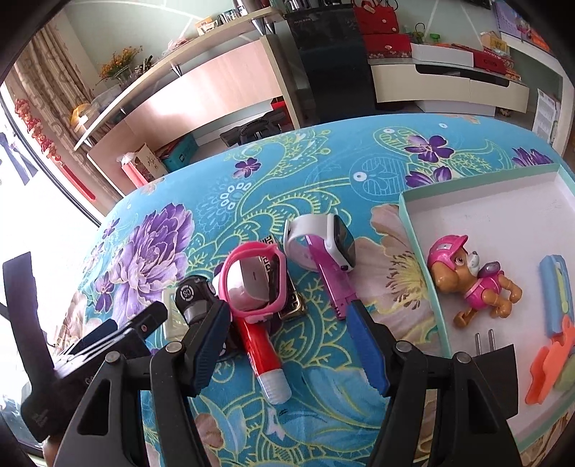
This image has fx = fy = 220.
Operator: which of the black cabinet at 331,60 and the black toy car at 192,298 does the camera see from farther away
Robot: I think the black cabinet.
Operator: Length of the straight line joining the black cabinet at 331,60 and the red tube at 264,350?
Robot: The distance is about 1183 mm.
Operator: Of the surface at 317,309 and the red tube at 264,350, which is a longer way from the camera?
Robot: The surface at 317,309 sits farther back.
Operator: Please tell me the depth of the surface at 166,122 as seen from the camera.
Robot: Its depth is about 1200 mm.
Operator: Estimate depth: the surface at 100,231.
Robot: Approximately 412 mm.
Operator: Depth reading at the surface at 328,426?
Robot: 110 mm.
